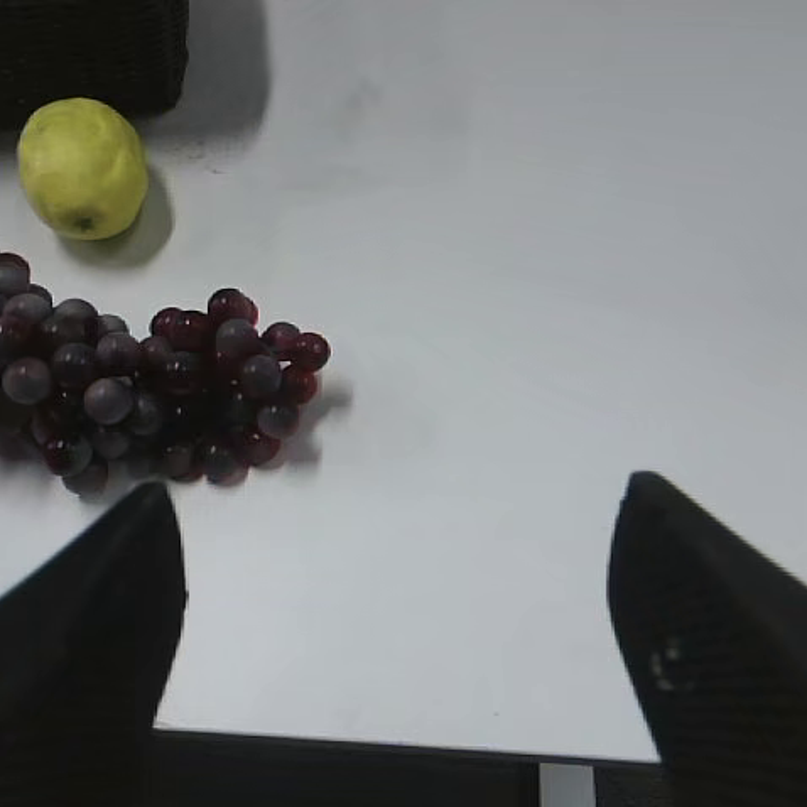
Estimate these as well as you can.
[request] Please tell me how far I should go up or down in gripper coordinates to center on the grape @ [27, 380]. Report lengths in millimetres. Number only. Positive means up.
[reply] -71
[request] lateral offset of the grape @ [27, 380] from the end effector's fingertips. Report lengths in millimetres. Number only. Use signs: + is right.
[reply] -149
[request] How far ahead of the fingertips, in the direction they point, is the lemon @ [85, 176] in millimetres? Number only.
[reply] 322
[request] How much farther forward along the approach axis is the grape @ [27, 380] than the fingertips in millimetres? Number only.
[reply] 215
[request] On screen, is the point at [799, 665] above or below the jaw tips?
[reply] below
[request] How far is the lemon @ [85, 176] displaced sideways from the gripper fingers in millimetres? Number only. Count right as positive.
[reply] -150
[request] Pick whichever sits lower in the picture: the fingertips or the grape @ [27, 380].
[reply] the fingertips
